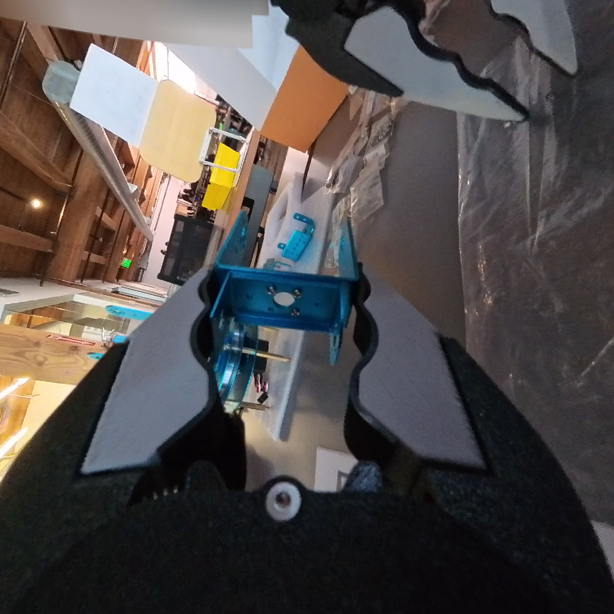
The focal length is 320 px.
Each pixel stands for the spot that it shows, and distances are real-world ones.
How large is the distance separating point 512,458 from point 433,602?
1.30 inches

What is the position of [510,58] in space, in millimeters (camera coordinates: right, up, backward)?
(123, 152, -196)

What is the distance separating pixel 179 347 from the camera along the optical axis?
8.6 cm

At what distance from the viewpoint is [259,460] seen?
387 mm

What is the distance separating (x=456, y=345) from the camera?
0.092 m

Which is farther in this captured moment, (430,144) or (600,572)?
(430,144)

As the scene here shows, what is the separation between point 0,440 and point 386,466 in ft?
22.187

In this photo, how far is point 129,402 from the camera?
71 mm

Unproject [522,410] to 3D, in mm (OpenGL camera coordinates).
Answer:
(92, -44, -145)

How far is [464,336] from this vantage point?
0.586 feet

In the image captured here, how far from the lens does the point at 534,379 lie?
5.65 inches

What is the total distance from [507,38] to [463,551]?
276 mm

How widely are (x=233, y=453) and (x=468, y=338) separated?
0.652 feet

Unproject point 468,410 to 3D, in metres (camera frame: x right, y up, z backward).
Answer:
(0.036, -0.023, -0.074)

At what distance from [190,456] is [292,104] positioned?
0.497m

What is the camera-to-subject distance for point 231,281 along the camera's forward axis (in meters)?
0.124

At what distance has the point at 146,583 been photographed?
4.3 cm

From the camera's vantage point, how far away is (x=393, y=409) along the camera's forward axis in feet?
0.241
